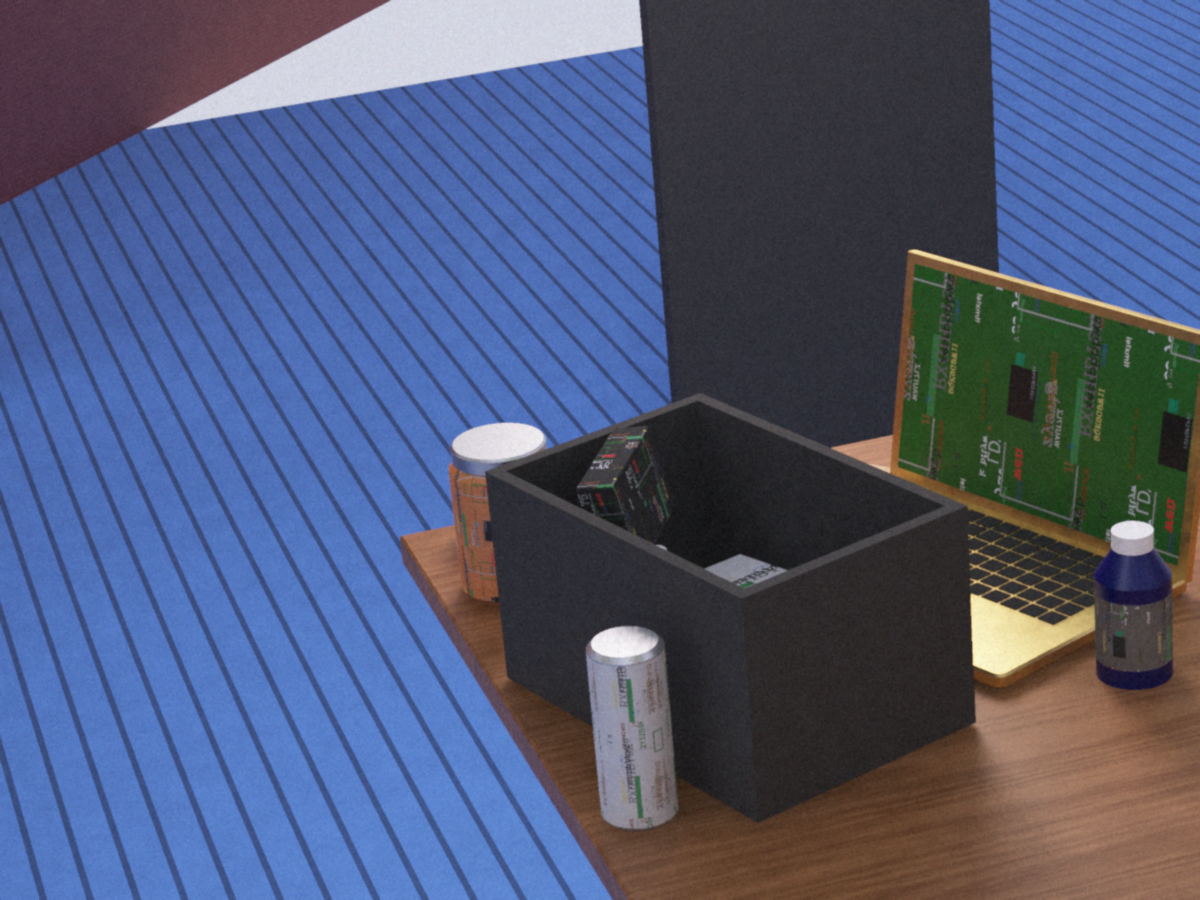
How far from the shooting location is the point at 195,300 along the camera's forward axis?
5.730 meters

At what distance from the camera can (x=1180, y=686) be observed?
2220 mm

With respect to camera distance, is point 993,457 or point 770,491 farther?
point 993,457

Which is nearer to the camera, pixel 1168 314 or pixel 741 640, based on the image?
pixel 741 640

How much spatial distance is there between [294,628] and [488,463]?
2.083m

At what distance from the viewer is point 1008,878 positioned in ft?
6.566

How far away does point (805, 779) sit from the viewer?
2.104 m

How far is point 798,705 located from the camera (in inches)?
81.88

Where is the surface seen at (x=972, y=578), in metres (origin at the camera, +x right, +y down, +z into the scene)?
(0.288, 0.099, 2.375)

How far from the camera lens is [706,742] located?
2111 mm

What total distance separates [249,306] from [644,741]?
3.703 metres

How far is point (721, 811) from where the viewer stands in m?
2.111

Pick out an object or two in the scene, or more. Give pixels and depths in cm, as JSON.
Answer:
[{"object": "box", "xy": [628, 484], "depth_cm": 222.3}, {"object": "bottle", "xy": [1133, 611], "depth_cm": 219.5}]

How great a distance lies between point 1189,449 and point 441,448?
2.753 metres

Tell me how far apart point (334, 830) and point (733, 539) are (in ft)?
5.376

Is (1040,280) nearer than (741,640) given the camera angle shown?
No

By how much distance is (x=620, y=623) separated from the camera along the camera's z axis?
2157mm

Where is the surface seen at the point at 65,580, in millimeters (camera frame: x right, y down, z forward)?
(-806, 197, 4638)
